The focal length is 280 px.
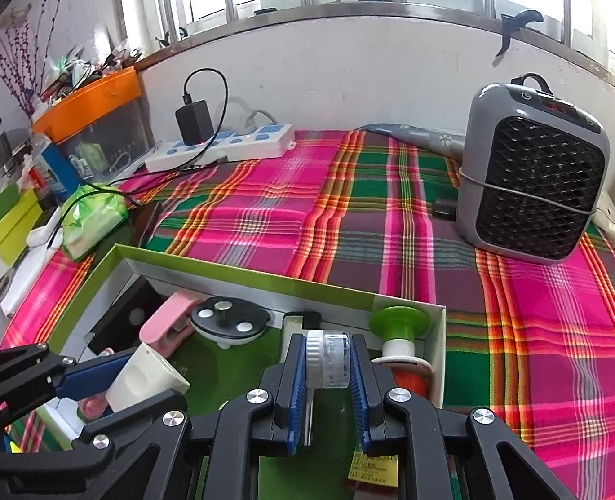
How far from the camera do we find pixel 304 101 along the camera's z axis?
16.12 inches

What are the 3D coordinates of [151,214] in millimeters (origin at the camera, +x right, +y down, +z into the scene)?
(-176, -42, 275)

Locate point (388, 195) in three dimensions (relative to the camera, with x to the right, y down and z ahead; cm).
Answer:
(7.8, -5.4, 25.8)

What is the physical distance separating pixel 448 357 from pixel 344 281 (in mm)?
85

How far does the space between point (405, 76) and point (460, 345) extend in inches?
14.75

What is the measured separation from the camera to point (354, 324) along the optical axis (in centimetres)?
15.0

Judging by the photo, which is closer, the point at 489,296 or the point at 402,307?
the point at 402,307

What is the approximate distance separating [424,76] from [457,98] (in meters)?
0.06

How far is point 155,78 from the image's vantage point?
0.44 meters

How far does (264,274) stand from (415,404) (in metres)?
0.10

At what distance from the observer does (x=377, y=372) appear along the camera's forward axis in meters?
0.09

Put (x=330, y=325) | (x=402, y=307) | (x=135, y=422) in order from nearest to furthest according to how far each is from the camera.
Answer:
(x=135, y=422)
(x=402, y=307)
(x=330, y=325)

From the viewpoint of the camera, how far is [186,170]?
376 millimetres

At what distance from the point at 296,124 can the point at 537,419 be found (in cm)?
48.8

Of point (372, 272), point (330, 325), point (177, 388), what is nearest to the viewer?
point (177, 388)

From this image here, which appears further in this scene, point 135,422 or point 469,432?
point 135,422

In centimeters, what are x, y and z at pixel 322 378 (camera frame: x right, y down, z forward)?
(0.6, 5.3, 10.5)

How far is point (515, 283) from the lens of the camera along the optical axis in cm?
16.1

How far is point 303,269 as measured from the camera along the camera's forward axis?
199 mm

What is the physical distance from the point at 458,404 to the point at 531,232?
13.1 centimetres

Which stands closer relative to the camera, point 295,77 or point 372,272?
point 372,272

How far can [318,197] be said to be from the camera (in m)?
0.27

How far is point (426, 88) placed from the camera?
0.33m
